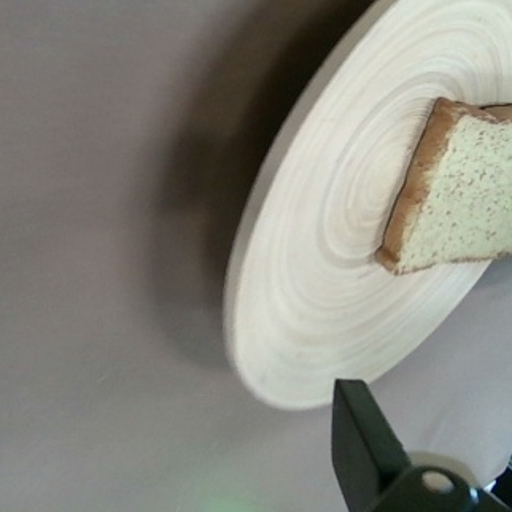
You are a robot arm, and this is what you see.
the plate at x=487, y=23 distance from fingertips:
27.0 cm.
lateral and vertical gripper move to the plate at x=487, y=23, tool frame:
16.6 cm right and 13.1 cm up.
